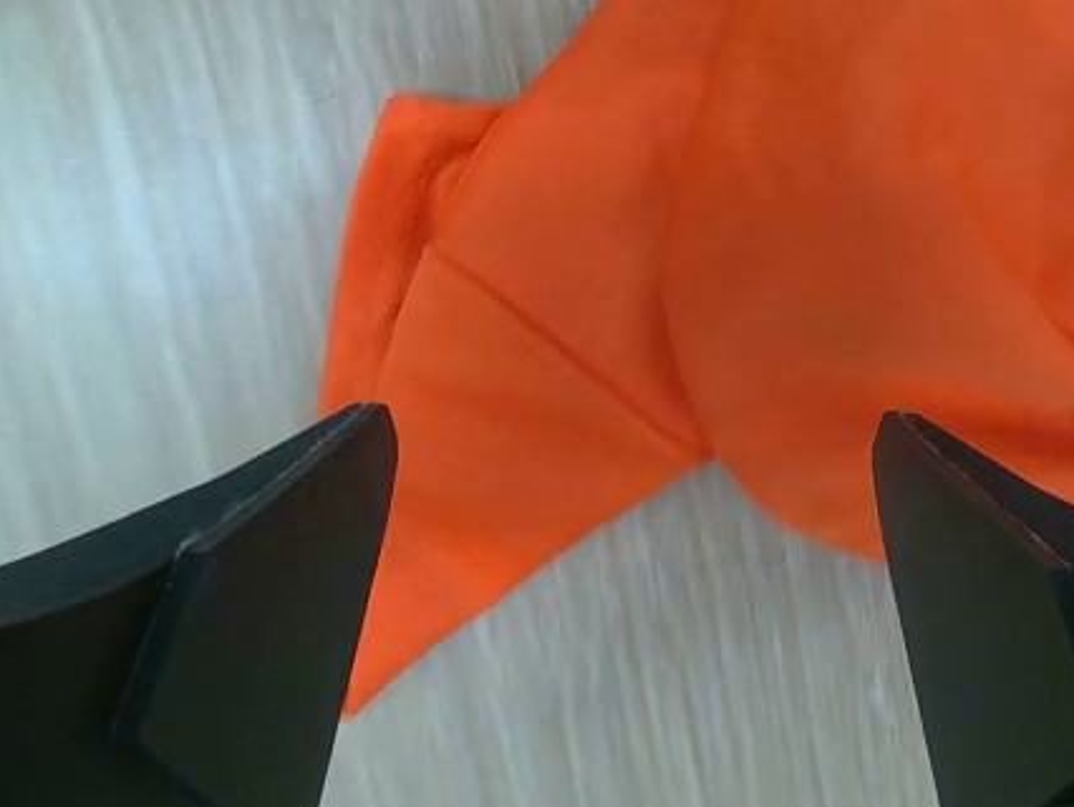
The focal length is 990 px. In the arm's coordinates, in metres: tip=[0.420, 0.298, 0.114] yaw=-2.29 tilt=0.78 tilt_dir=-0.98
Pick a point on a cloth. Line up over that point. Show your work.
Cloth: pixel (1007, 104)
Spot straight below the gripper: (555, 362)
Offset right in the picture ≈ 0.076 m
Offset up in the picture ≈ 0.053 m
Picture right, in the arm's axes = (cos(yaw), sin(yaw)) = (cos(-2.29), sin(-2.29)) = (-0.659, -0.752)
Picture up, in the arm's axes = (-sin(yaw), cos(yaw)) = (0.752, -0.659)
Move = offset right × picture right + offset up × picture up = 0.076 × (-0.659, -0.752) + 0.053 × (0.752, -0.659) = (-0.010, -0.092) m
New position = tip + move = (0.420, 0.298) + (-0.010, -0.092) = (0.410, 0.206) m
Length of the move = √((-0.010)² + (-0.092)²) = 0.093 m
Lined up already (within 0.02 m)? 0.093 ≥ 0.02, so no
